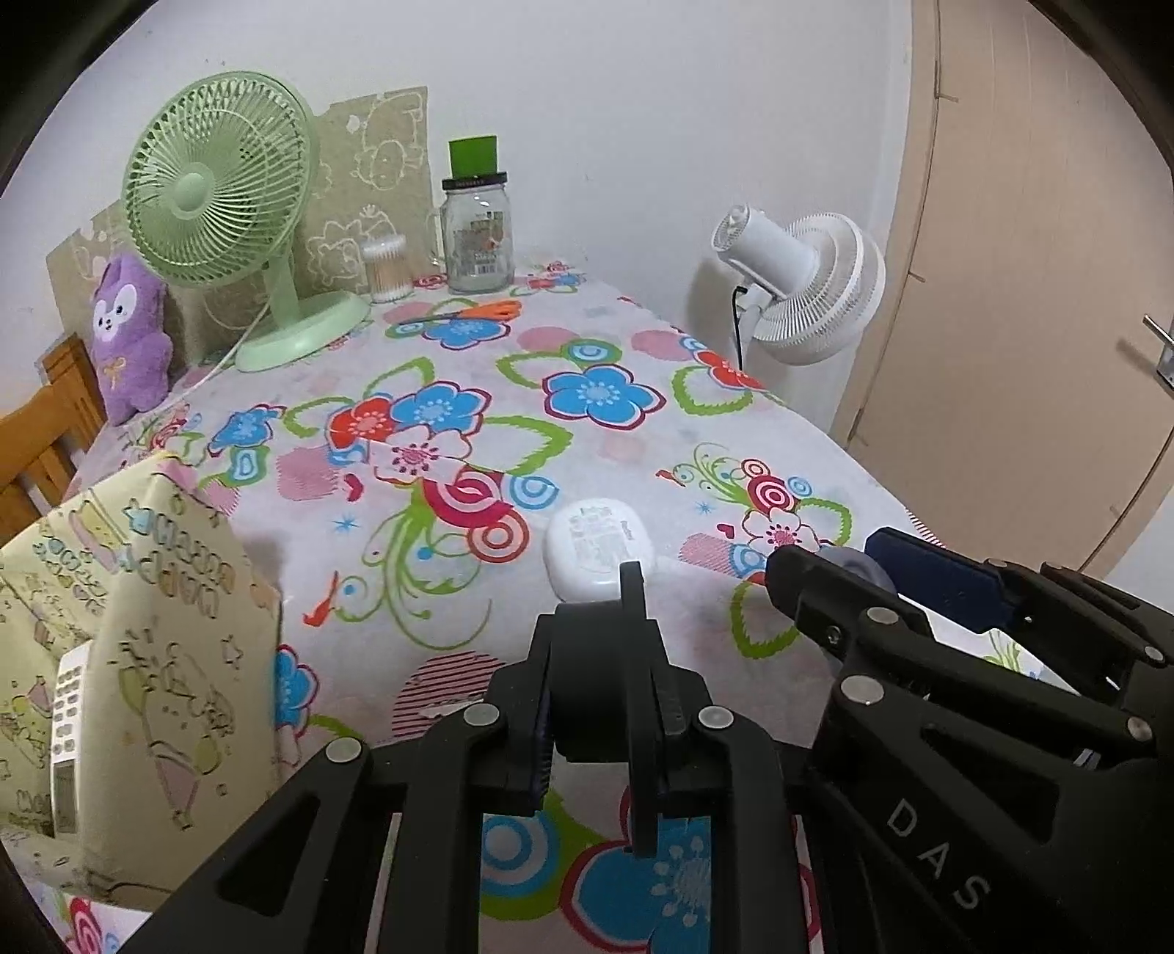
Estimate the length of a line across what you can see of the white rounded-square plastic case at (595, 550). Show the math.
Actual size ≈ 4.5 cm
Edge pixels: (546, 567), (647, 533)
Apparent size = √((647 − 546)² + (567 − 533)²) = 107 px
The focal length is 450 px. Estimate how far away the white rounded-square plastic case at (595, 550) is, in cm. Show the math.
Distance = focal length × actual size / apparent size = 450 × 4.5 / 107 = 18.9 cm
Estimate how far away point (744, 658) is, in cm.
17.0
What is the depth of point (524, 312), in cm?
41.3
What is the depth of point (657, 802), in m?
0.06
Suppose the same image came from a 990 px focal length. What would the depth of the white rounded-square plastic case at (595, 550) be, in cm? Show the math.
Distance = focal length × actual size / apparent size = 990 × 4.5 / 107 = 41.6 cm
